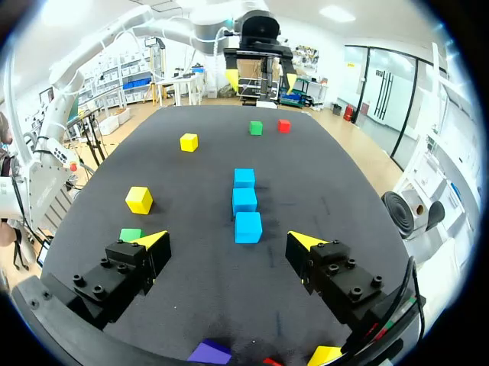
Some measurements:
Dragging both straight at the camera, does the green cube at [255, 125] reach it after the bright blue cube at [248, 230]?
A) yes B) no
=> A) yes
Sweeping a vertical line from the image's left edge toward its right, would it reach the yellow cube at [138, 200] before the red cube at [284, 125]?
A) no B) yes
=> B) yes
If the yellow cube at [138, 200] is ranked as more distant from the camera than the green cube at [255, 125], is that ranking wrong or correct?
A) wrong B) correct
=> A) wrong
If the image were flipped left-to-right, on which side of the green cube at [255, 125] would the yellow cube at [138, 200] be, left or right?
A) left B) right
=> B) right
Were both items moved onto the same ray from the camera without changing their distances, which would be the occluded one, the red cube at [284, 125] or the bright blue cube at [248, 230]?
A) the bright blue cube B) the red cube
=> B) the red cube
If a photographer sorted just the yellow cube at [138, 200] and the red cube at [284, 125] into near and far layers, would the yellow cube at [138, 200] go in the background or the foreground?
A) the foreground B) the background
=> A) the foreground
